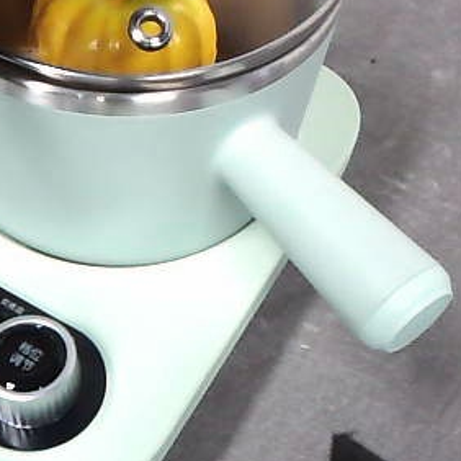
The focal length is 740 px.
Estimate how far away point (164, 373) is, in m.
0.27
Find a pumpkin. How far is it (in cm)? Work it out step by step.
Location: (123, 10)
Edge pixels: (31, 9), (211, 9)
Apparent size = 211 − 31 = 180 px
Actual size ≈ 7.5 cm
Distance = focal length × actual size ÷ apparent size = 740 × 7.5 ÷ 180 = 30.8 cm
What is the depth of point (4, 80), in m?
0.22
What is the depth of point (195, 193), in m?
0.26
